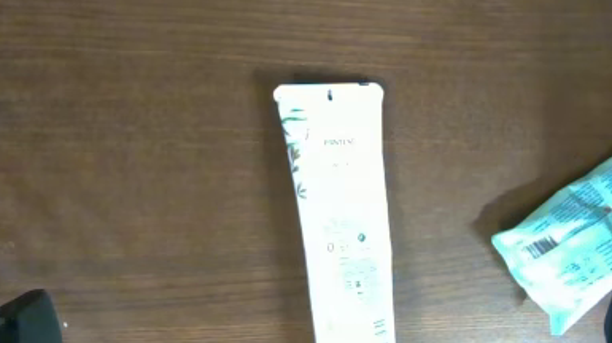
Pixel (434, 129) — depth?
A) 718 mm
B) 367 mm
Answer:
B)
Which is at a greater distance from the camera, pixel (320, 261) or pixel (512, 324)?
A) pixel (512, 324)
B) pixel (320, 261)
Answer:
A)
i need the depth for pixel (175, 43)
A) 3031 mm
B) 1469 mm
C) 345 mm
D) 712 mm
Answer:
C)
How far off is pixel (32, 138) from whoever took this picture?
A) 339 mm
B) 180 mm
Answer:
A)
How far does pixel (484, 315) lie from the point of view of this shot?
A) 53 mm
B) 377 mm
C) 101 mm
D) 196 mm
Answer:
B)
